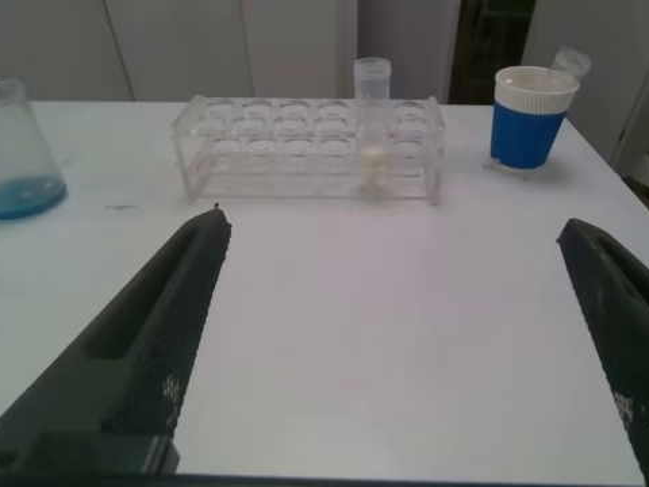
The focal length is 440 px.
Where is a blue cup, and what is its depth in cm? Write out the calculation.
Position in the image: (537, 89)
Edge pixels: (529, 169), (538, 68)
Size in the image = sqrt((538 - 529)**2 + (169 - 68)**2) = 101 px
Physical size ~ 10.2 cm
Depth = focal length * physical size / size in the image = 440 * 10.2 / 101 = 44.4 cm
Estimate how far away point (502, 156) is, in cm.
45.7
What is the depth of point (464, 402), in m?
0.258
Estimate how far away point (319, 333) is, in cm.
29.6
